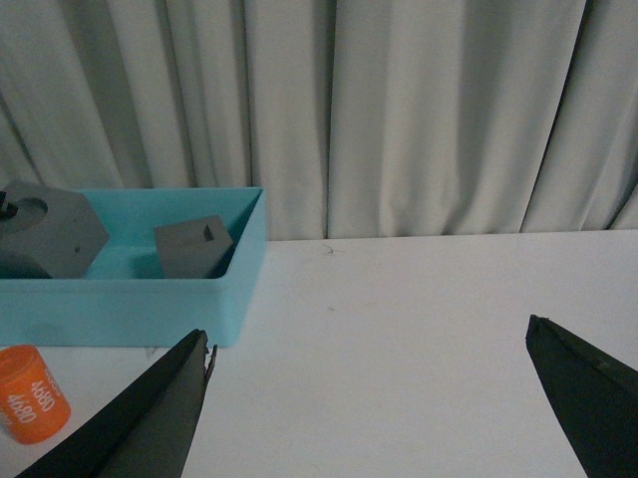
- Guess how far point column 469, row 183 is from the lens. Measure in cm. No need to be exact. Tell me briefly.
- Measured from the camera, point column 469, row 183 is 61 cm away.
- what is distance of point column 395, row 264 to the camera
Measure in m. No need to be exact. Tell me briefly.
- Point column 395, row 264 has a depth from the camera of 0.59 m.
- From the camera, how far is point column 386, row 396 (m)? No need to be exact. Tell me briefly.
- In this image, the depth of point column 386, row 396 is roughly 0.39 m.
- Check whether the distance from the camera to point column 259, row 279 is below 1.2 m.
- Yes.
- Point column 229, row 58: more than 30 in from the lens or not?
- No.
